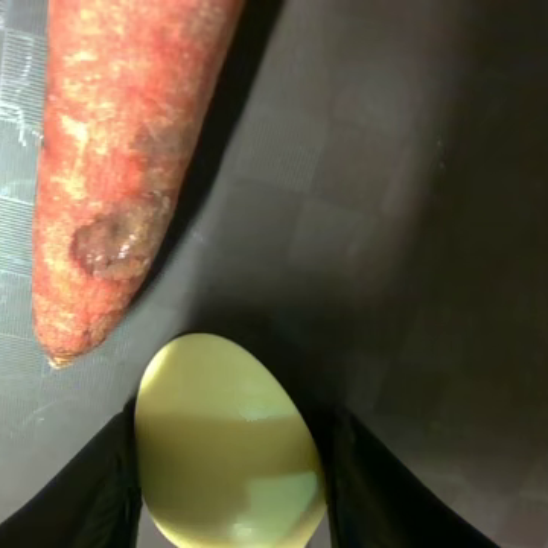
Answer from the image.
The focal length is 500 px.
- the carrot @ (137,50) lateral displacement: left by 0.9cm
